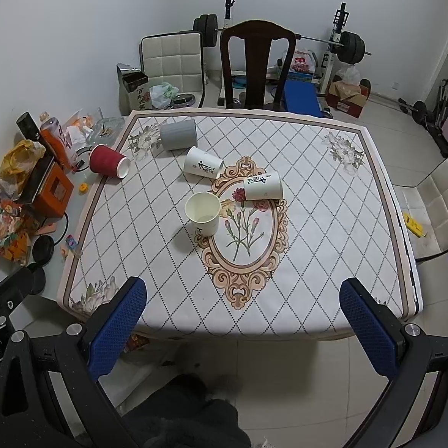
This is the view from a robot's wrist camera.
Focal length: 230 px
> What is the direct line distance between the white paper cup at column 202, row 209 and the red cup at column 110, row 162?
321 mm.
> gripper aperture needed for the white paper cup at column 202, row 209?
70 mm.
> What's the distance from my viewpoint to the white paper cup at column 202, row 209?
486 mm.
